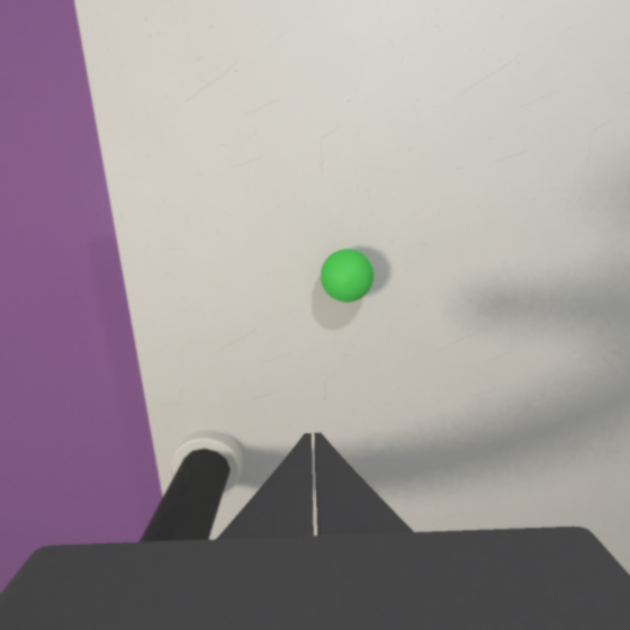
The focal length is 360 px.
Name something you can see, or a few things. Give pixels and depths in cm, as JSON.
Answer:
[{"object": "ball", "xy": [347, 276], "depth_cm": 34.9}]

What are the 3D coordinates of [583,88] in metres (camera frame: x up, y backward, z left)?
(0.222, -0.349, -0.263)

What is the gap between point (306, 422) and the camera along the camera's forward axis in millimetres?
463

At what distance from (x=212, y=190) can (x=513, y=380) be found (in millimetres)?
420

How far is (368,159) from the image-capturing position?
1.215 ft

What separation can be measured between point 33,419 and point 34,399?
0.243ft

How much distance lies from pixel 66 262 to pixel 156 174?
844 mm

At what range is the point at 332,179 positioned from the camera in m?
0.38

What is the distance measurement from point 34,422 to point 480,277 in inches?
55.82

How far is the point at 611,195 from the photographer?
37.7 centimetres

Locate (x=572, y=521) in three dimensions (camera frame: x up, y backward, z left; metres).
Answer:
(-0.291, -0.502, -0.363)

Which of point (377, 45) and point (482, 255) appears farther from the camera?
point (482, 255)

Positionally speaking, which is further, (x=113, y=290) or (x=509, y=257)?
(x=113, y=290)

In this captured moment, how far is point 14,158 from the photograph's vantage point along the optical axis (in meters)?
0.94

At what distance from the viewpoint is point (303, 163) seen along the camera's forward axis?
0.37 metres

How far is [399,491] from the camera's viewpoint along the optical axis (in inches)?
19.36

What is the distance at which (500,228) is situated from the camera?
38.8cm

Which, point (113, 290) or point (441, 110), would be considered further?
point (113, 290)
